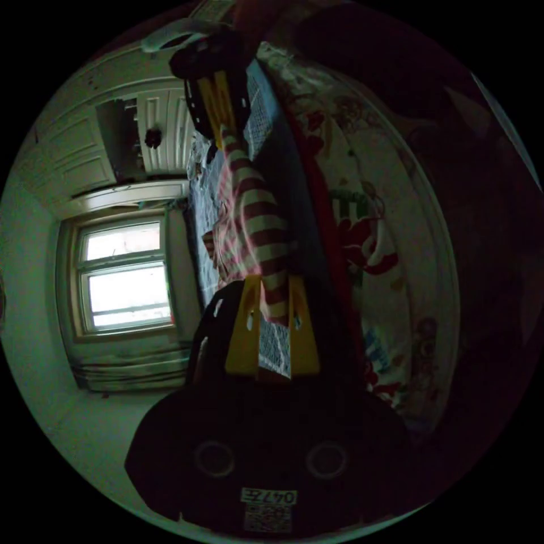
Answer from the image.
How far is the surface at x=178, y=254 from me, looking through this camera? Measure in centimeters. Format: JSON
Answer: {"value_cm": 174.3}
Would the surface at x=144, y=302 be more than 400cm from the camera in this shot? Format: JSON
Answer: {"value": false}
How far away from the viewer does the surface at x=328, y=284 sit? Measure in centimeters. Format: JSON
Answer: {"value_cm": 12.3}
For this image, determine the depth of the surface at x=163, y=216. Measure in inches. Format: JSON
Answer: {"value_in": 69.9}
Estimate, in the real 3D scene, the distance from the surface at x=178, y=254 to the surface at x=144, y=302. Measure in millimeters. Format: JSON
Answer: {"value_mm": 804}
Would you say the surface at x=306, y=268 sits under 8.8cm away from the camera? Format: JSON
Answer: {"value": false}
